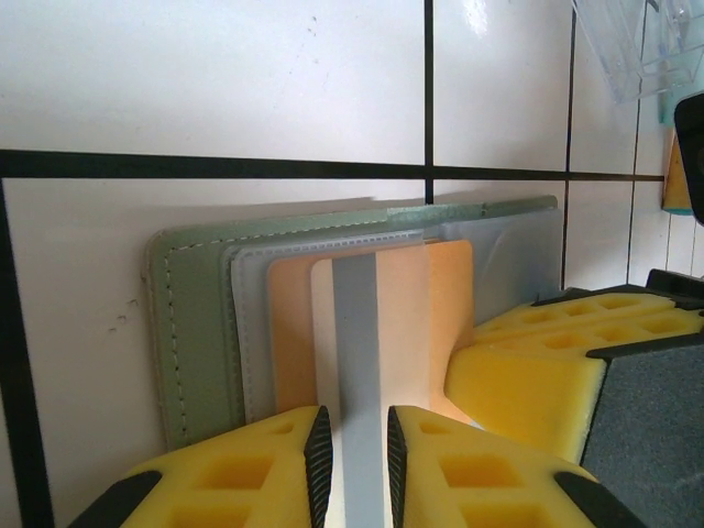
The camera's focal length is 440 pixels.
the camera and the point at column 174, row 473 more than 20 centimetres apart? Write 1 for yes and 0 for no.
0

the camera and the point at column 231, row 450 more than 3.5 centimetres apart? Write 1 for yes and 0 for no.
1

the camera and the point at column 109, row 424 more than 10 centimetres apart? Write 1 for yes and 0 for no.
0

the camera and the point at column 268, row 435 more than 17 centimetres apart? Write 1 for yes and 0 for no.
0

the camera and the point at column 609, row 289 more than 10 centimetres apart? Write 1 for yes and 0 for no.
1

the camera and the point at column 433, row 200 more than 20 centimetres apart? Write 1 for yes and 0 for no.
0

